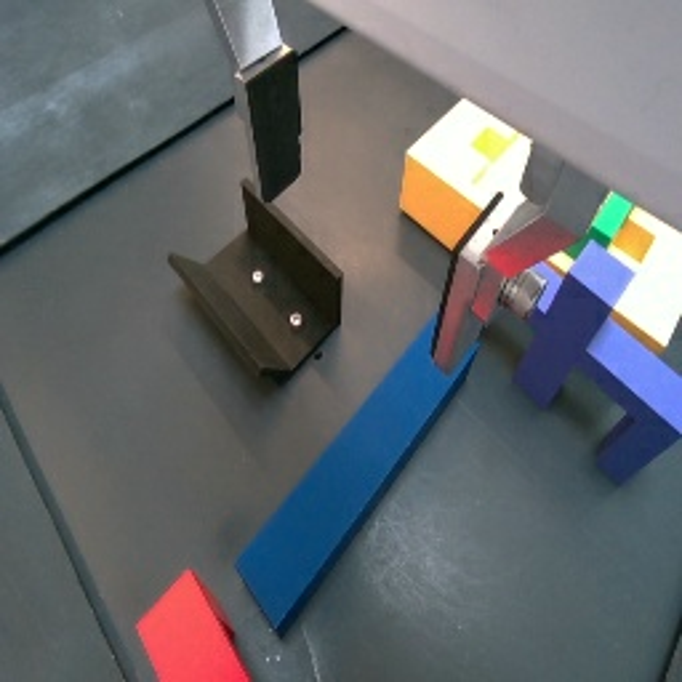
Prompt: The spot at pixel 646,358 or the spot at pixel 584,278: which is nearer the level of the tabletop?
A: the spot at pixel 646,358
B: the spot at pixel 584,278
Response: A

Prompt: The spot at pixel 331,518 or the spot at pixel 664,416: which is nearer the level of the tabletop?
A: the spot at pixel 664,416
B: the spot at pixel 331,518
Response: B

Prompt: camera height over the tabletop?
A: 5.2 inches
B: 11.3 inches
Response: B

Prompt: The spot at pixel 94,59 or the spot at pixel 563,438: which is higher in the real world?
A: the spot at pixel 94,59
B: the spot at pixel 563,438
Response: A

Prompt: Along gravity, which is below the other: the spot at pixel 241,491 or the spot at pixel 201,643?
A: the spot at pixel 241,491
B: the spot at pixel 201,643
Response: A

